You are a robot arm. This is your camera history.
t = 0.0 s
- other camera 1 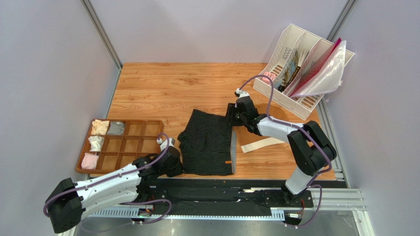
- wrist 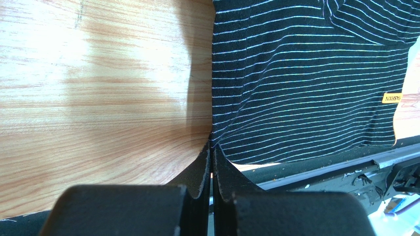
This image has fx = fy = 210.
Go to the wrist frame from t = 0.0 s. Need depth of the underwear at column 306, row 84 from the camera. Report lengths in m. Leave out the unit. 0.170
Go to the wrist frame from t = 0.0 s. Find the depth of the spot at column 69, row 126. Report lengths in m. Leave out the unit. 0.107
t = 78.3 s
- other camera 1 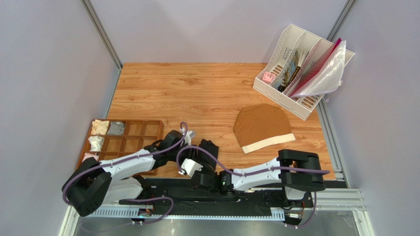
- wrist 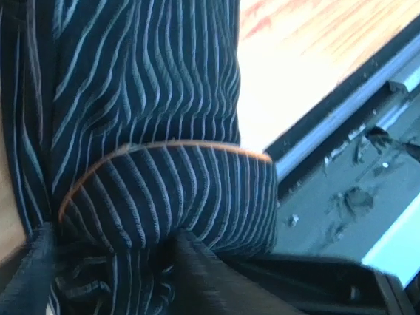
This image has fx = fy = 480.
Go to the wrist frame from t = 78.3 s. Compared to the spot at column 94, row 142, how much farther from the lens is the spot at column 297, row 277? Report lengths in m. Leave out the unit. 0.051
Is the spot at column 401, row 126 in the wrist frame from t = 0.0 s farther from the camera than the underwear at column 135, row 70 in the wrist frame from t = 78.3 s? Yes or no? Yes
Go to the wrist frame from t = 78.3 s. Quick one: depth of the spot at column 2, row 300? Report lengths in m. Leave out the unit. 0.081
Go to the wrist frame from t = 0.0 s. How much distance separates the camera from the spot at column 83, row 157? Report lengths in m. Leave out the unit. 0.117
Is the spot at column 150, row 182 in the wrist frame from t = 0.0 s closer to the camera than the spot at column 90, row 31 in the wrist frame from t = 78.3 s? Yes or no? No
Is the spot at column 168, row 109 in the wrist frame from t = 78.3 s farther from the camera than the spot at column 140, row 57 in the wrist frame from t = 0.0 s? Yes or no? Yes
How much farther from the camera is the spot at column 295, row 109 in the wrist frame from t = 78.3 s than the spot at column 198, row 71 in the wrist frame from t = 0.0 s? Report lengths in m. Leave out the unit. 0.116
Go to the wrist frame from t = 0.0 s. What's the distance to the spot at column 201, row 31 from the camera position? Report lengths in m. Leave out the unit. 0.118
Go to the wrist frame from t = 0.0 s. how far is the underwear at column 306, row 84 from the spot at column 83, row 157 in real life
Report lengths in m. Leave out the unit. 0.164
